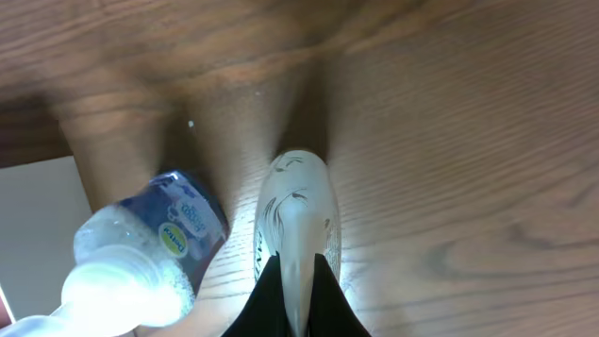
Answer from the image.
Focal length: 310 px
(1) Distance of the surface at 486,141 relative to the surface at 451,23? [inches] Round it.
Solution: Approximately 4 inches
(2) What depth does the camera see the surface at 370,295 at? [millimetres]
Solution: Approximately 283 millimetres
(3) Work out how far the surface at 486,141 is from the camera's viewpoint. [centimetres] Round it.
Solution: Approximately 25 centimetres
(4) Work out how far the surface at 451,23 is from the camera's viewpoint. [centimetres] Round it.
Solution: Approximately 23 centimetres
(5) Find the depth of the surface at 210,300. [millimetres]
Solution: Approximately 285 millimetres
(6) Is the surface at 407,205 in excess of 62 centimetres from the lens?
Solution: No
